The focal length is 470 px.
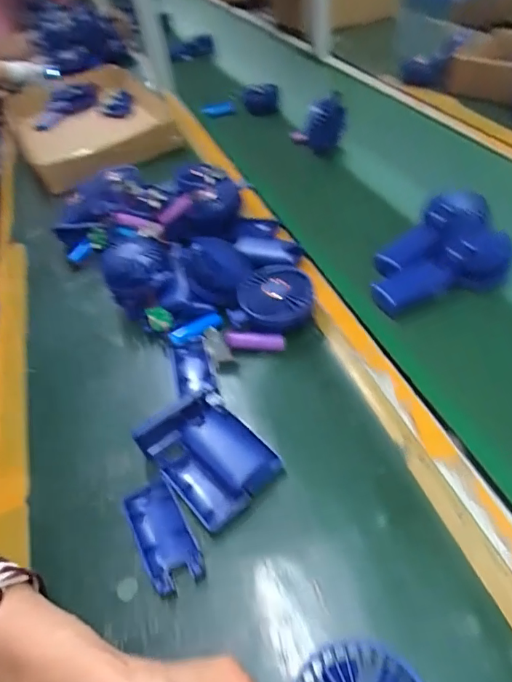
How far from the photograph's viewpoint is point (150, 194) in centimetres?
72.2

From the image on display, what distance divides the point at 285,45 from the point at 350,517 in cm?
143.1

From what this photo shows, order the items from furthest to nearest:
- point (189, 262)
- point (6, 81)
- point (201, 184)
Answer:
point (6, 81)
point (201, 184)
point (189, 262)

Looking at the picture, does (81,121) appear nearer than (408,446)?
No

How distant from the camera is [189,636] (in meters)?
0.352

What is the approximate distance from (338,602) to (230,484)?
0.129 metres

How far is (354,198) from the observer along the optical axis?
2.949ft

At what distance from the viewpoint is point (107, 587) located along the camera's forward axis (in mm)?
387

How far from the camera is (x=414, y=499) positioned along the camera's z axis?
0.388 m

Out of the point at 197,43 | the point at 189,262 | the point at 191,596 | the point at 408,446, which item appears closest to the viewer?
the point at 191,596

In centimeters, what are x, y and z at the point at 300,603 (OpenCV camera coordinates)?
(3.5, 20.4, 36.2)

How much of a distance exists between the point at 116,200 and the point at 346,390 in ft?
1.654

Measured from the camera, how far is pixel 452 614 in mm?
335

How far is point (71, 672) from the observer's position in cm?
27.9

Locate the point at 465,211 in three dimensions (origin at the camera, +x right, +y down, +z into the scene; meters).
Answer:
(0.279, -0.174, 0.625)

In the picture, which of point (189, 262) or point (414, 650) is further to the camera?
point (189, 262)

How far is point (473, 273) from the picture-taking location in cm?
56.5

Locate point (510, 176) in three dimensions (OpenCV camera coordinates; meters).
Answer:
(0.447, -0.289, 0.819)

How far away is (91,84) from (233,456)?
126.1 centimetres

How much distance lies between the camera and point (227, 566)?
380 mm

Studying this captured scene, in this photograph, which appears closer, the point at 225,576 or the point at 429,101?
the point at 225,576

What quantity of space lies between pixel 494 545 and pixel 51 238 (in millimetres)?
723

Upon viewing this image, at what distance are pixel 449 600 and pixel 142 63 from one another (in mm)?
1823
